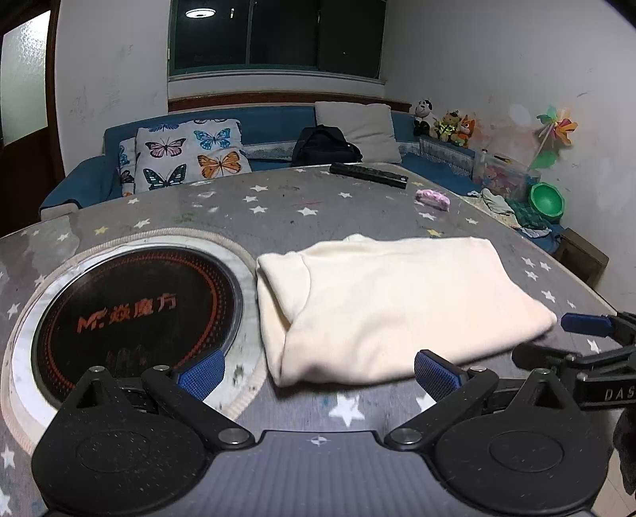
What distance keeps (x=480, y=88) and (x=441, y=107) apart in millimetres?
427

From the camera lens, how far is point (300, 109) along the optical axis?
5.482ft

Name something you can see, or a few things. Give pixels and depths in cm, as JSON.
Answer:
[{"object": "cream garment", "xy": [390, 302], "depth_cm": 23.2}, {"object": "round black induction hob", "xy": [135, 314], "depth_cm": 23.8}, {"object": "black remote", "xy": [370, 174], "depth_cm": 55.4}, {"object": "blue sofa", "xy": [274, 127], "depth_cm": 164.6}, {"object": "grey star-patterned table", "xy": [278, 203], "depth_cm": 43.4}, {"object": "small pink cloth", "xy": [433, 199], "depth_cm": 48.0}]

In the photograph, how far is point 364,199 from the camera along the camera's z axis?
475 millimetres

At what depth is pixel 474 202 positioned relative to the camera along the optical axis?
1.376 meters

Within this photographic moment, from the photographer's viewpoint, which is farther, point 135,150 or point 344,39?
point 344,39

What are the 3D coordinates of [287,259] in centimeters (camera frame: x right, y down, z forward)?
(-3.1, -1.8, 27.5)

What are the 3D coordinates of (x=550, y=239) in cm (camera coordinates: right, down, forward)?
(118.6, -20.6, 118.1)

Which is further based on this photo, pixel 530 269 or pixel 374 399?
pixel 530 269

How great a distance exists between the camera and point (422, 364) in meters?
0.127

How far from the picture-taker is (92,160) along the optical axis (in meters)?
1.154

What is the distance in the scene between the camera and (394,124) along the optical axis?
1.995 m

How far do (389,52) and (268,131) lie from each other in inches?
70.16

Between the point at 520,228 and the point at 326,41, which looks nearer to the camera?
the point at 520,228

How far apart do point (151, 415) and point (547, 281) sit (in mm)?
449

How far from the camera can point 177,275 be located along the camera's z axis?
0.288 m

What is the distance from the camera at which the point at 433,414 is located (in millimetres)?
68

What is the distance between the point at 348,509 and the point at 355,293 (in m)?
0.199
